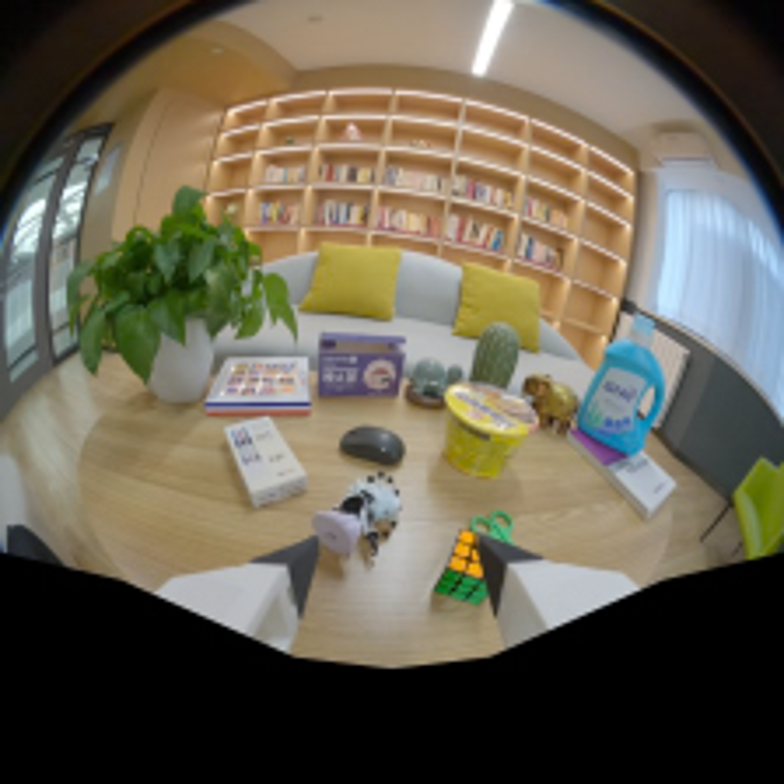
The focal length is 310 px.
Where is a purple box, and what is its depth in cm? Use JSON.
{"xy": [362, 365], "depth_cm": 56.8}
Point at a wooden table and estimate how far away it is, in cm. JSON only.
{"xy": [159, 481], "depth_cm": 31.3}
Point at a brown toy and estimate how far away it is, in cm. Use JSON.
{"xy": [554, 404], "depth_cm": 54.7}
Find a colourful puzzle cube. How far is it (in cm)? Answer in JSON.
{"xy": [463, 565], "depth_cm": 24.1}
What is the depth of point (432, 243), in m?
2.37
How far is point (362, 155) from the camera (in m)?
2.08
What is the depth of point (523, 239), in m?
2.17
